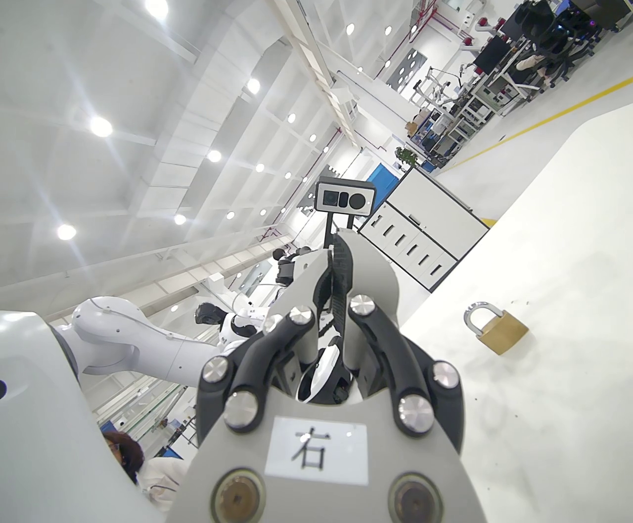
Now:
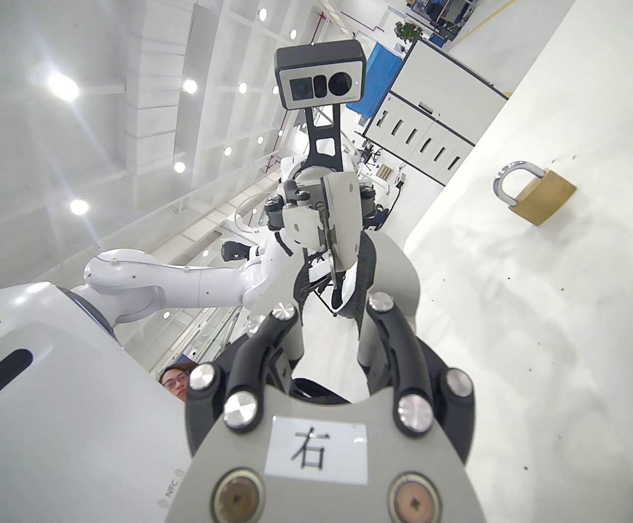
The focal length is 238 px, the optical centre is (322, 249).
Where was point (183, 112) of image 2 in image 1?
[200, 175]
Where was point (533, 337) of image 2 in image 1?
[493, 457]
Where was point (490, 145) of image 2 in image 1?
[463, 274]
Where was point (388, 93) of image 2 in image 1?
[384, 202]
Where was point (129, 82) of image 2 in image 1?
[162, 139]
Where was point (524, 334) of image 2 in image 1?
[486, 453]
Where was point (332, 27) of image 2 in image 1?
[345, 139]
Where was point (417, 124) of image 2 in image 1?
[406, 231]
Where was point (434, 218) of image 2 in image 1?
[415, 326]
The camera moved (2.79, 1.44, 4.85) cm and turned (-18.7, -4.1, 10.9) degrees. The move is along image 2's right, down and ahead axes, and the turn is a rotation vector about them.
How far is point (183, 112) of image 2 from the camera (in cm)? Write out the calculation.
In image 1: (200, 175)
Lens distortion: too large to triangulate
Depth by eye ~ 362.5 cm
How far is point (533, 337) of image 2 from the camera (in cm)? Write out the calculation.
In image 1: (493, 457)
Lens distortion: too large to triangulate
Depth by eye ~ 17.5 cm
